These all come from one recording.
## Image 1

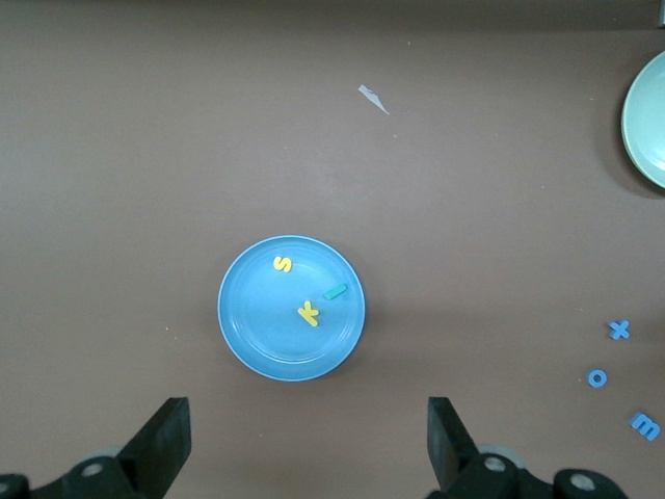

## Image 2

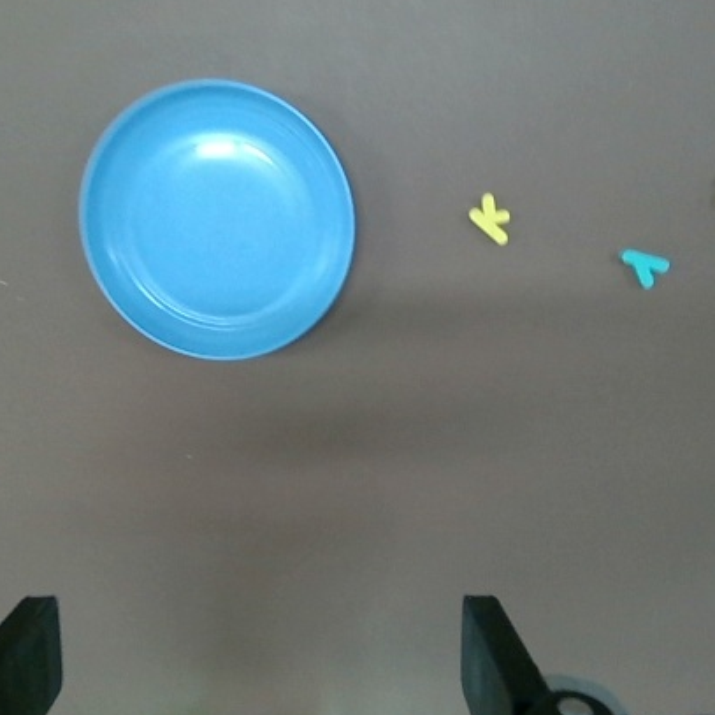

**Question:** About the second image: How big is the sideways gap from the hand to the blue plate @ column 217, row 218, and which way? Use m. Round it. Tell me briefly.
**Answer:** Close to 0.06 meters to the left.

